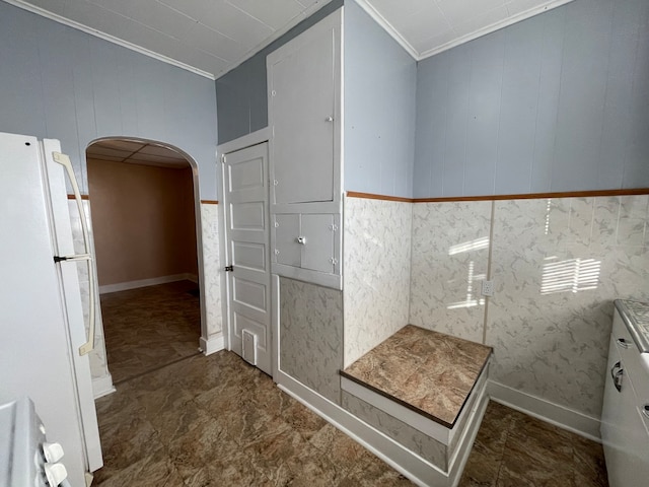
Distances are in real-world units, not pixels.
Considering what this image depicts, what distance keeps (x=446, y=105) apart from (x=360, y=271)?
4.96ft

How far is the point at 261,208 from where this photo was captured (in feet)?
7.33

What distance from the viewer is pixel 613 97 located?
152 cm

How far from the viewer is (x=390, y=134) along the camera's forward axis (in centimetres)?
199

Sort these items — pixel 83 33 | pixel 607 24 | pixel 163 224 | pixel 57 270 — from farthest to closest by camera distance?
pixel 163 224, pixel 83 33, pixel 607 24, pixel 57 270

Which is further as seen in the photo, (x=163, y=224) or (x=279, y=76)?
(x=163, y=224)

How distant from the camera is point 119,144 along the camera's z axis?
380 centimetres

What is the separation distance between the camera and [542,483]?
1.41 metres

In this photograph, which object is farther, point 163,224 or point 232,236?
point 163,224

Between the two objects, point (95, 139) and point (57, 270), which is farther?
point (95, 139)

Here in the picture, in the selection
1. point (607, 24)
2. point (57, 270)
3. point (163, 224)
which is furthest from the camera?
point (163, 224)

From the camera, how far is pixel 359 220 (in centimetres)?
173

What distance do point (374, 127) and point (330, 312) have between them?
1309 mm

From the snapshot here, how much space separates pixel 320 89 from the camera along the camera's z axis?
167cm

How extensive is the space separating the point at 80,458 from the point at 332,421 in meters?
1.37

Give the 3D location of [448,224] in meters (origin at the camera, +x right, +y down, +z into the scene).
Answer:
(1.00, -0.15, 2.12)

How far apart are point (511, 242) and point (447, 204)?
1.71 ft

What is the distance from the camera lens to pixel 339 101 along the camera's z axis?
5.21 feet

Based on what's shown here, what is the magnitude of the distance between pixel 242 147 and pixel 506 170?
6.85 feet

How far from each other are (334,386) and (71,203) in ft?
7.55

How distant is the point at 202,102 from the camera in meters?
2.53

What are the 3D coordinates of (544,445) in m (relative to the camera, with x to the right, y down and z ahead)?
(1.35, 1.25, 1.62)

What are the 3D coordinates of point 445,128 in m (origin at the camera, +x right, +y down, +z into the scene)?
(0.97, -0.92, 2.11)
